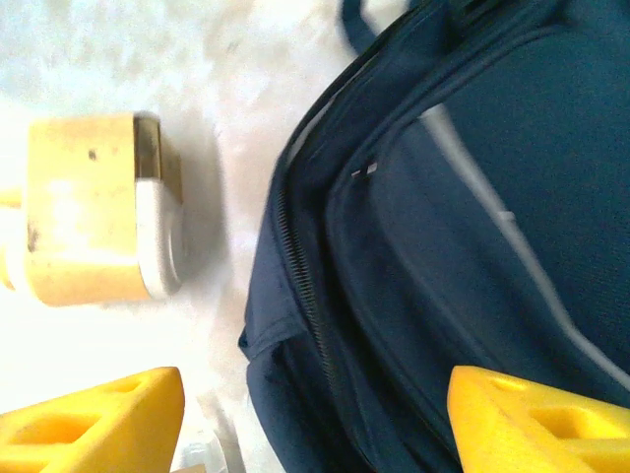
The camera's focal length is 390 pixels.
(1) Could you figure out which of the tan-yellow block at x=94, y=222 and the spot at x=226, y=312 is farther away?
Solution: spot at x=226, y=312
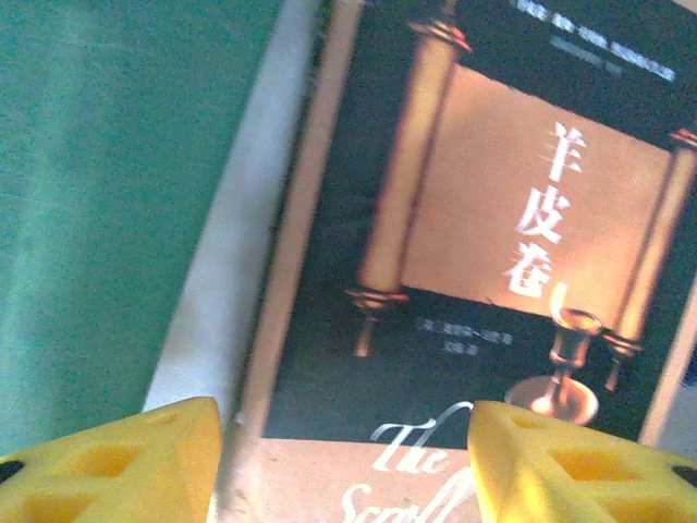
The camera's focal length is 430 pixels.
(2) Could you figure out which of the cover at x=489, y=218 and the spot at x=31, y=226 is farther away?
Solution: cover at x=489, y=218
